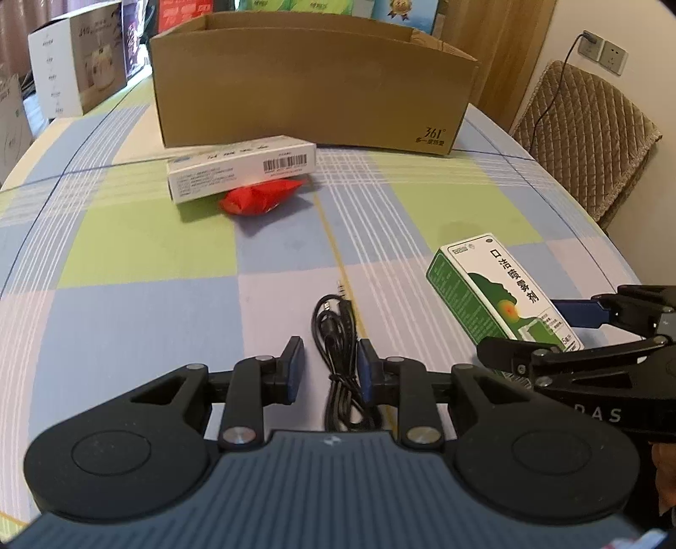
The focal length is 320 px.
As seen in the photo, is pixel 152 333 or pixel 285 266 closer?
pixel 152 333

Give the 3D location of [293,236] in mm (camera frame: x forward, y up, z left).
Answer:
(231, 24, 28)

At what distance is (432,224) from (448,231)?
0.016 metres

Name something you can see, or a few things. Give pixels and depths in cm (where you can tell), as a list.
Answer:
- spray box (490, 287): 17.8 cm
- red packet (262, 196): 22.2 cm
- quilted chair (582, 135): 59.8 cm
- coiled black audio cable (338, 338)
- long white barcoded box (241, 167): 22.4 cm
- large open cardboard box (313, 84): 26.7 cm

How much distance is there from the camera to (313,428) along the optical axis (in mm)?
141

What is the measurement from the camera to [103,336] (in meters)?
0.155

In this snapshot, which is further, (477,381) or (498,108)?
(498,108)

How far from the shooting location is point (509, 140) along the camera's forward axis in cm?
44.4

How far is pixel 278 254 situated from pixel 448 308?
0.404ft

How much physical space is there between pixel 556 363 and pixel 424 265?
0.134 m

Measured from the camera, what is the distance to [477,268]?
18.8 centimetres

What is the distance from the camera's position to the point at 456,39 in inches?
24.93

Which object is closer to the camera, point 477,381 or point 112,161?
point 477,381

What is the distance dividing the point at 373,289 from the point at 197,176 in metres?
0.150

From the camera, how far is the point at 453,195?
0.299 meters

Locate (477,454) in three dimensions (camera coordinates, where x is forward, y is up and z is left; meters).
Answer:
(0.050, -0.037, -0.029)

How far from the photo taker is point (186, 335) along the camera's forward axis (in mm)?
167

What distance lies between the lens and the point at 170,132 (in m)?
0.281
